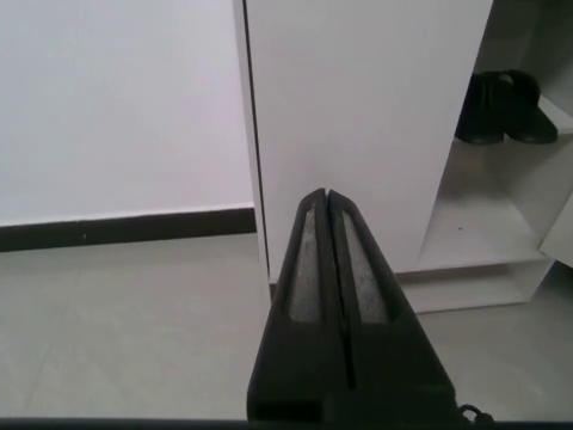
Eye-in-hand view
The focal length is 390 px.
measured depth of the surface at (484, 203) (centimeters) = 81.2
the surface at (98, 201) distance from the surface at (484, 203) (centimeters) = 84.1
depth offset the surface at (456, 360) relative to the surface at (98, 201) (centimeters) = -12.6
